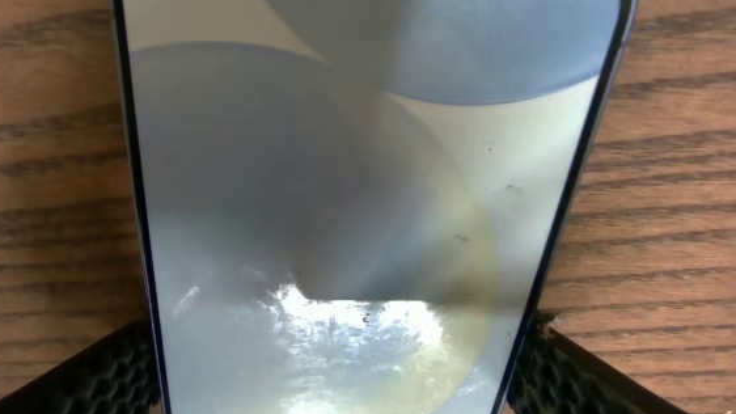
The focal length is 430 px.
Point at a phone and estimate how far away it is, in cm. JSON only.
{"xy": [364, 94], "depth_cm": 6.5}
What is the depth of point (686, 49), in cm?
7.1
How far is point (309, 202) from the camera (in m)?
0.07
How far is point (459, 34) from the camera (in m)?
0.06
